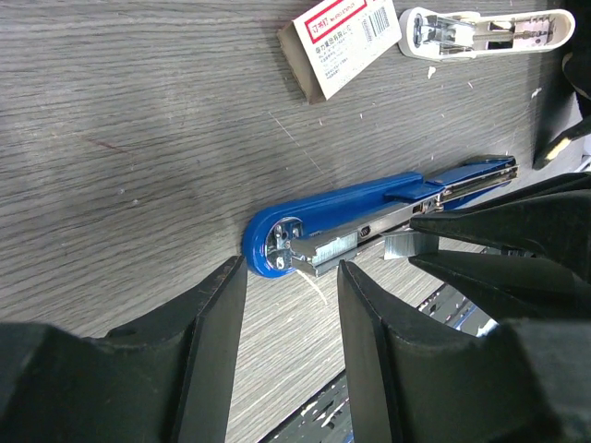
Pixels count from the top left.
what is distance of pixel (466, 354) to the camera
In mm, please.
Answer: 43 mm.
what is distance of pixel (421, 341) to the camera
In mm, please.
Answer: 65 mm.
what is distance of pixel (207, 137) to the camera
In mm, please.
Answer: 154 mm.
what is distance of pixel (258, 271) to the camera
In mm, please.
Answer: 179 mm.
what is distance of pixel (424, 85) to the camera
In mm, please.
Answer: 254 mm.
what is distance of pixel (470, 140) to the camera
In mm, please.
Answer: 320 mm.
